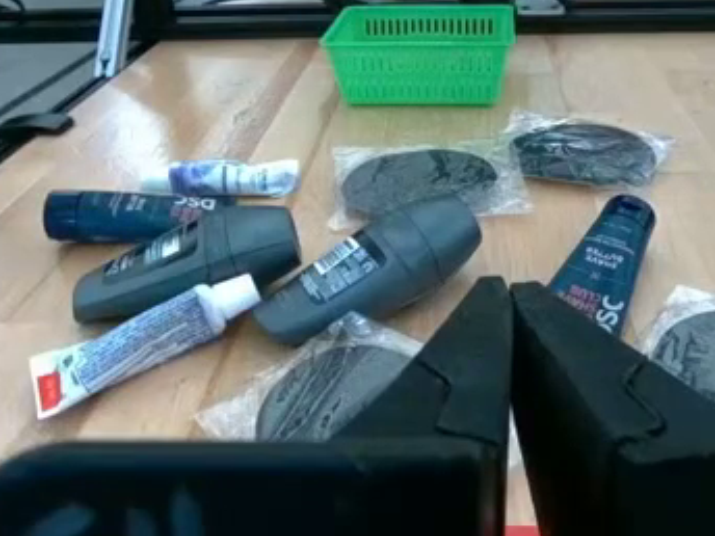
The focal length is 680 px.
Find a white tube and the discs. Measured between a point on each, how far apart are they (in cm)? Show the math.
White tube: at (142, 339), depth ~ 29.0 cm
Discs: at (416, 177), depth ~ 42.6 cm
Gap across the image ~ 13.5 cm
Depth gap = 42.6 - 29.0 = 13.6 cm
Total distance = sqrt(gap across the image**2 + depth gap**2) = sqrt(13.5**2 + 13.6**2) = 19.2 cm
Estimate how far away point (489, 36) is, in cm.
60.8
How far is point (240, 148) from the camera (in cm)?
49.3
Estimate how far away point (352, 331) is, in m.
0.296
